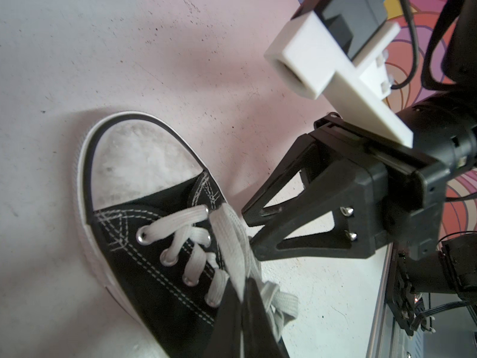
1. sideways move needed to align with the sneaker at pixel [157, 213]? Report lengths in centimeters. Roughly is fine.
5cm left
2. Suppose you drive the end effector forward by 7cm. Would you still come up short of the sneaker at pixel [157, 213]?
No
